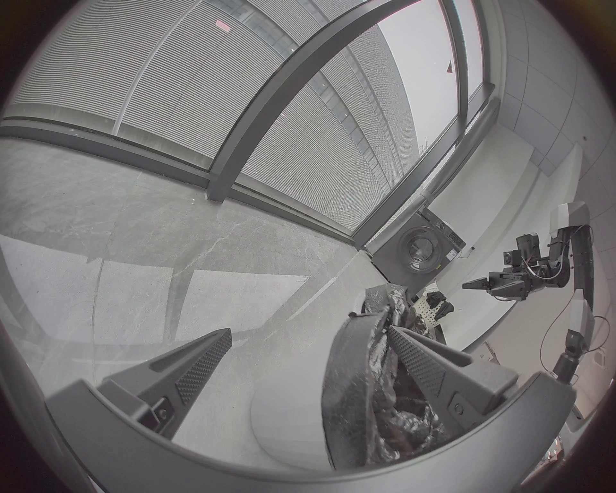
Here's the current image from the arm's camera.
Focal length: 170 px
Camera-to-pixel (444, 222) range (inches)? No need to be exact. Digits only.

53

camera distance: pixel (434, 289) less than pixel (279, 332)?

Nope

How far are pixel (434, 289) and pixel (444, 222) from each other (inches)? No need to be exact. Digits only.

26

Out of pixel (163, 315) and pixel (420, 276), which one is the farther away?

pixel (420, 276)

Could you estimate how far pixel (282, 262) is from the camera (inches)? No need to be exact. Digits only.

24

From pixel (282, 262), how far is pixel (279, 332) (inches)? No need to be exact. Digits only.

11

